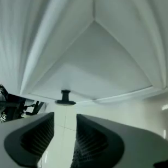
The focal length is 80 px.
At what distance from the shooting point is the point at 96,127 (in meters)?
0.080

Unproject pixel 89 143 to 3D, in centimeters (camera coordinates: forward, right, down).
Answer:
(8.4, 0.9, 6.5)

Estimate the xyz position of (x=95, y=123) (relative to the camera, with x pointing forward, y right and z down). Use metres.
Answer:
(0.087, 0.013, 0.042)

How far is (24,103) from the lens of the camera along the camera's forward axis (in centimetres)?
93.2

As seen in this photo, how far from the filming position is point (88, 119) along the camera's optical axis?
3.89 inches

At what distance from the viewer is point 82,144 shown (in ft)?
0.309

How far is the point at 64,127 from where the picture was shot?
65.1 cm

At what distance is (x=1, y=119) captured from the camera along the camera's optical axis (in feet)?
2.031

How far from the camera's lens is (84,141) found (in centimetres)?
9.3

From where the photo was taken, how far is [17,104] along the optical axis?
2.328 feet

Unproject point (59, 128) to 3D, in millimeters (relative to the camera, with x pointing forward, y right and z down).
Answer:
(702, -206, 414)

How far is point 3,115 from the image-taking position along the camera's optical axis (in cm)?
63.7
